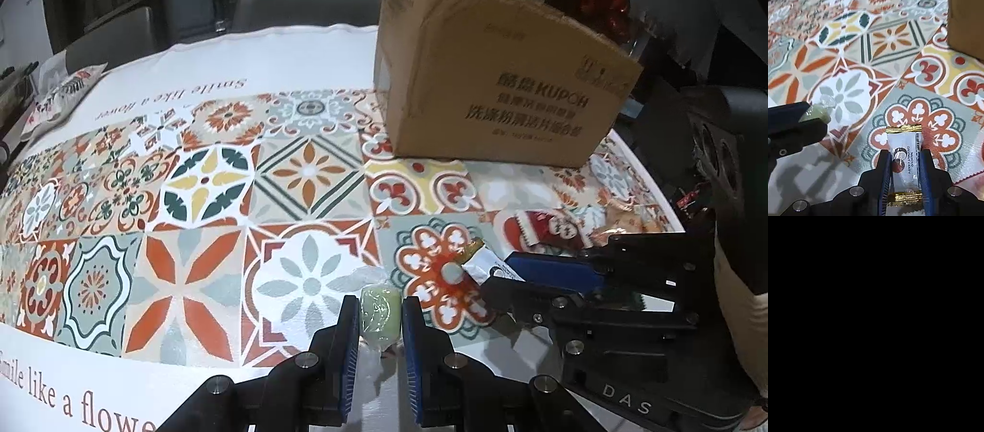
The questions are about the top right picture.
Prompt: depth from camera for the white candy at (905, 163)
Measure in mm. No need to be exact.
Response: 116

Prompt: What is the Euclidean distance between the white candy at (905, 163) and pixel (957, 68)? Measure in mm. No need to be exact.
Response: 120

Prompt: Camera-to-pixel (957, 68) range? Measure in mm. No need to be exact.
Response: 181

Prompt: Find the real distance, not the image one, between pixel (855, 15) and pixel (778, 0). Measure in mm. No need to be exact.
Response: 417

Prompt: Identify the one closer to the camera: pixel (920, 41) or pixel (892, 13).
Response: pixel (920, 41)

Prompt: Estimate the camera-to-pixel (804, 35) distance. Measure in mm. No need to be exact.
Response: 299

